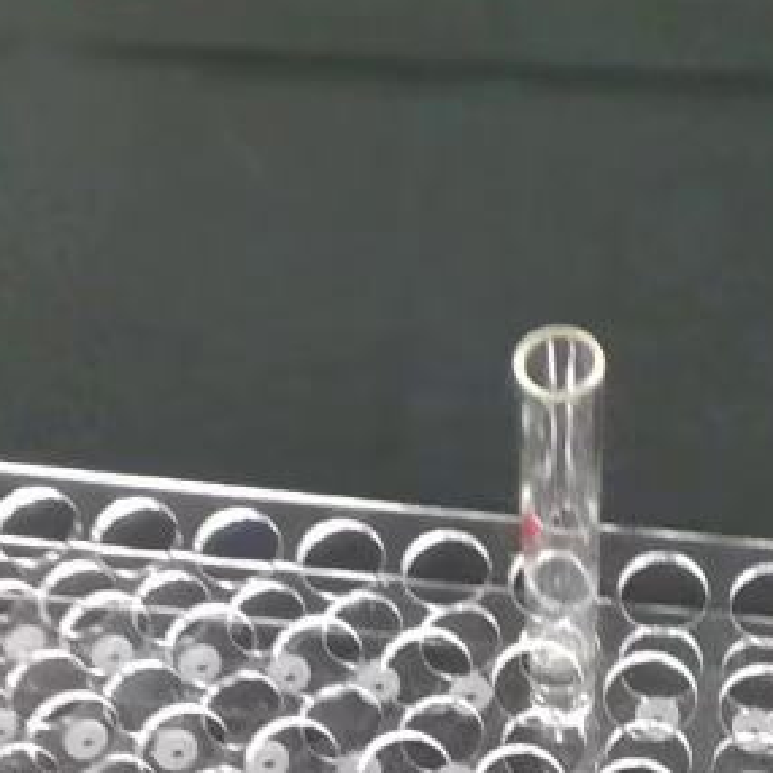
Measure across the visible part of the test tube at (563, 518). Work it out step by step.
Actual size ≈ 1.5 cm
Endpoints: (522, 518), (598, 518)
Size in the image = 598 - 522 = 76 px
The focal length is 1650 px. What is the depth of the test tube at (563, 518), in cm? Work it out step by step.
Depth = focal length · actual size / size in the image = 1650 · 1.5 / 76 = 32.6 cm
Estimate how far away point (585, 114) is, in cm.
53.0
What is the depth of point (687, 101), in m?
0.529
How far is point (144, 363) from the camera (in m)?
0.491
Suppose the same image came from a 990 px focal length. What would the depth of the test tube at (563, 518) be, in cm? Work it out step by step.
Depth = focal length · actual size / size in the image = 990 · 1.5 / 76 = 19.5 cm
